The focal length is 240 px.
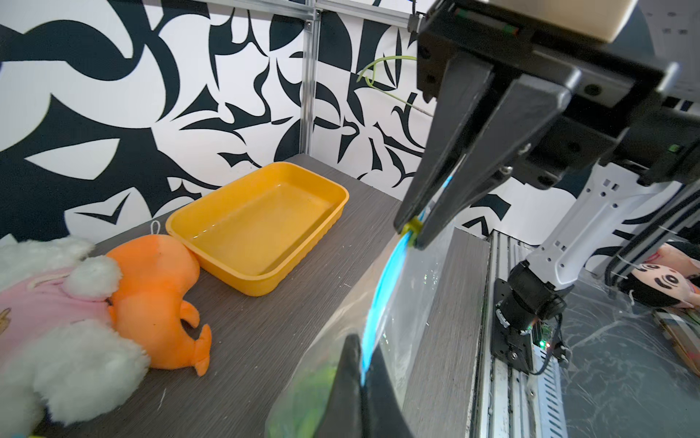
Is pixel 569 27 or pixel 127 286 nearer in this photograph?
pixel 569 27

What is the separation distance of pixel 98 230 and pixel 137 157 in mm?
148

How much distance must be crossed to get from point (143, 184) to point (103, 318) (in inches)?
11.91

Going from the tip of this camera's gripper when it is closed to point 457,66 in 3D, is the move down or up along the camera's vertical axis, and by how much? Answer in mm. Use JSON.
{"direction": "up", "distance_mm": 111}

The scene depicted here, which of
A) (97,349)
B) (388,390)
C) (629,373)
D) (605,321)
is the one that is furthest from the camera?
(605,321)

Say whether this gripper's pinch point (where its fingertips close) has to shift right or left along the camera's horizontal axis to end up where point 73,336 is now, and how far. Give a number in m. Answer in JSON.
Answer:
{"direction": "left", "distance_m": 0.307}

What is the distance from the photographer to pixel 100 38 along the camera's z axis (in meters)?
0.388

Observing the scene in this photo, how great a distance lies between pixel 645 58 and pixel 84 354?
17.73 inches

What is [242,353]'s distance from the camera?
37.3 cm

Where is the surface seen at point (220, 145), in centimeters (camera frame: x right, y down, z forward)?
(-35.7, -15.9, 63.9)

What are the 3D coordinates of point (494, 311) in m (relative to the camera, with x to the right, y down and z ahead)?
(0.290, 0.199, 0.517)

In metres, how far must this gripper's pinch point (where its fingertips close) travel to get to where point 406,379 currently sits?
0.358

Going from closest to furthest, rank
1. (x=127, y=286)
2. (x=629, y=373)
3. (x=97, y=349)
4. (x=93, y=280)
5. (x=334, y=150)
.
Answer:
(x=97, y=349), (x=93, y=280), (x=127, y=286), (x=629, y=373), (x=334, y=150)

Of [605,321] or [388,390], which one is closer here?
[388,390]

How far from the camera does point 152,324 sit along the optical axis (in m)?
0.324

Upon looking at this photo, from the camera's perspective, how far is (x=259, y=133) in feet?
2.434

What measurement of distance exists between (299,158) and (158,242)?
582 mm

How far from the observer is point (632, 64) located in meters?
0.092

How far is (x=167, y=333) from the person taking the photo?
328 millimetres

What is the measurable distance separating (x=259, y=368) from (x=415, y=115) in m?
0.688

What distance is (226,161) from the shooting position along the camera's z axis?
26.43 inches

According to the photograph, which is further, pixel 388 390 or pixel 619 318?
pixel 619 318

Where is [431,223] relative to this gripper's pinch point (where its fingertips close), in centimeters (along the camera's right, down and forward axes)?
(3.4, -4.5, 1.6)

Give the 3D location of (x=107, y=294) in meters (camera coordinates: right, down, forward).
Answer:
(-0.323, 0.102, 0.316)

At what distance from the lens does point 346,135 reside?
0.871 metres

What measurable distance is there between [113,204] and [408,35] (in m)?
0.766

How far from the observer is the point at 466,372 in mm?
419
